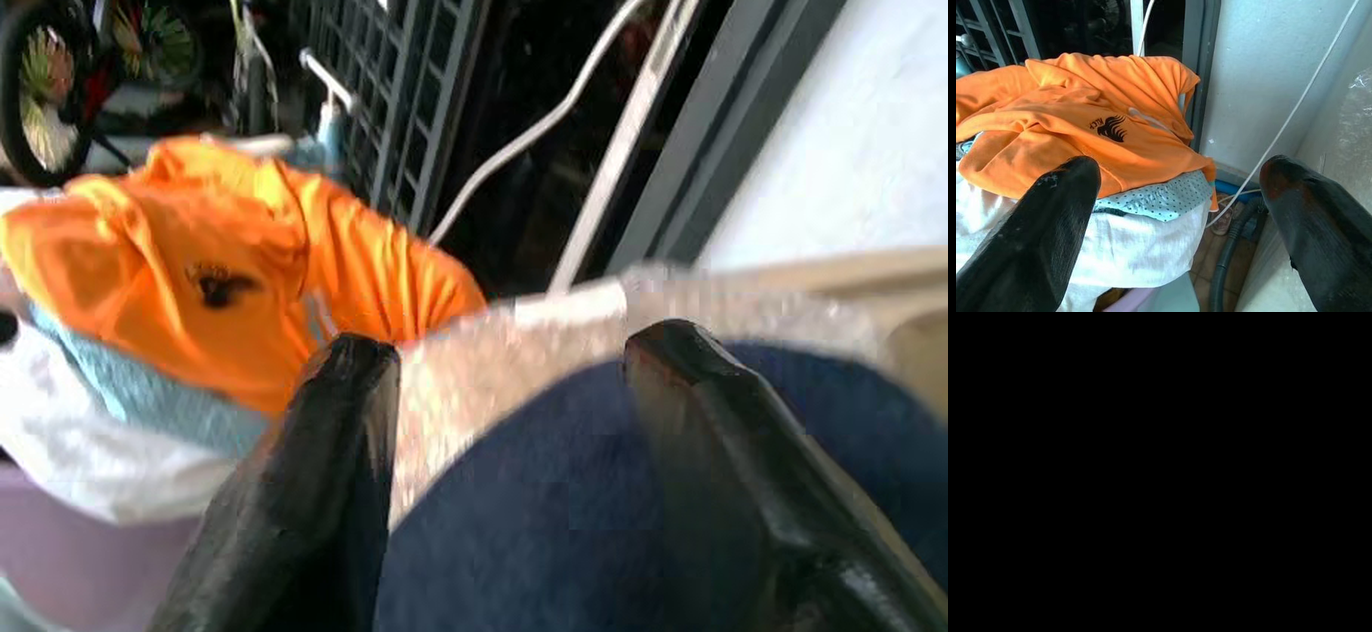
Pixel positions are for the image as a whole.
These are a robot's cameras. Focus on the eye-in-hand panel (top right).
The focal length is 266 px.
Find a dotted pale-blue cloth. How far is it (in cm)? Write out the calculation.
Position in the image: (1157, 198)
Endpoints: (1148, 185), (1158, 220)
Apparent span = √((1158 - 1148)² + (220 - 185)²) = 36 px
True span ≈ 3.1 cm
Depth = focal length · true span / apparent span = 266 · 3.1 / 36 = 22.9 cm
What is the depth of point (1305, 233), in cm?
7.4
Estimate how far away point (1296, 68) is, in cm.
70.5
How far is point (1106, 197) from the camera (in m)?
0.203
